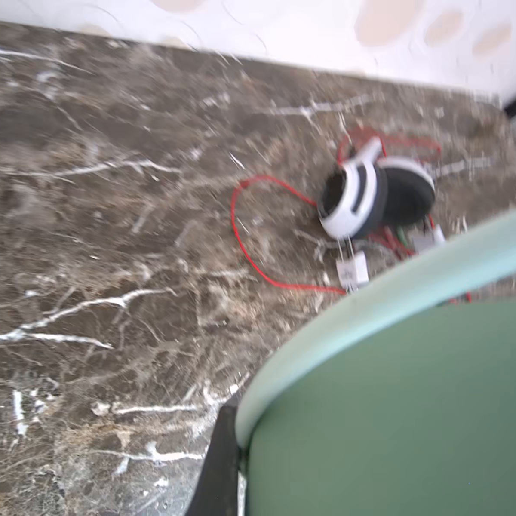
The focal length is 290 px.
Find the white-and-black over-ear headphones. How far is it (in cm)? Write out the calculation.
Position in the image: (382, 190)
Edge pixels: (328, 234), (417, 161)
Span in the image = √((417 − 328)² + (234 − 161)²) = 115 px
Actual span ≈ 14.2 cm
Depth = focal length × actual span / span in the image = 290 × 14.2 / 115 = 35.8 cm
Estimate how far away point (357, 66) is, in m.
0.54
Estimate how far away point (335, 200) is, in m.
0.36
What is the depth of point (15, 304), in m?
0.30
